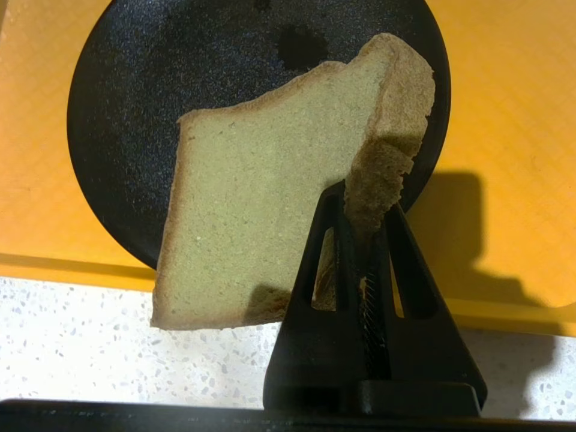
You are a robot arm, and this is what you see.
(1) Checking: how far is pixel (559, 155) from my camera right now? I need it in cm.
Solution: approx. 19.5 centimetres
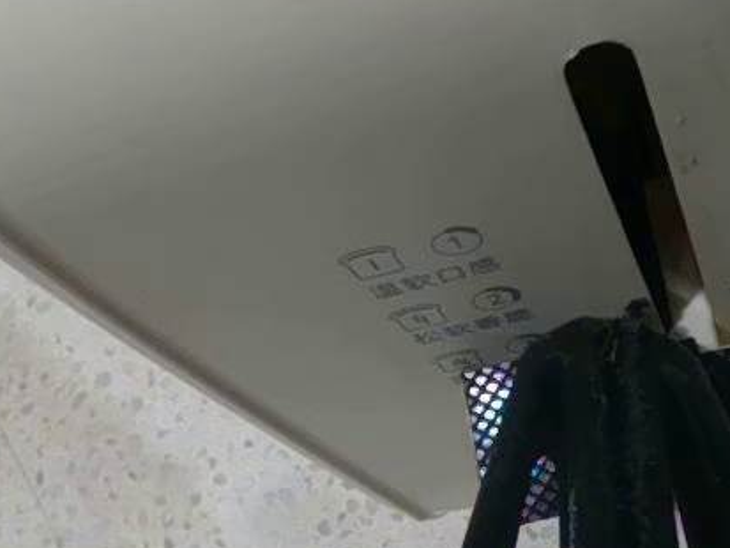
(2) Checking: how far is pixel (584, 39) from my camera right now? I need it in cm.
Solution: approx. 8.7 centimetres
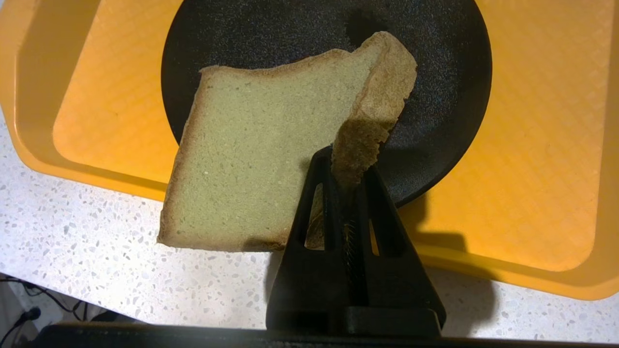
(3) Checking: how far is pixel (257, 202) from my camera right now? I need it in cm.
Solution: approx. 15.0 centimetres
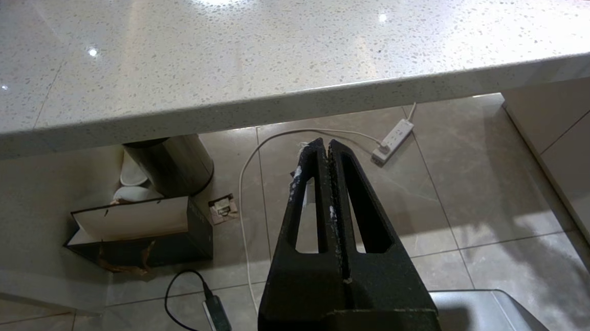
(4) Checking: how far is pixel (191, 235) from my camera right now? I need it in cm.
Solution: approx. 89.6 centimetres
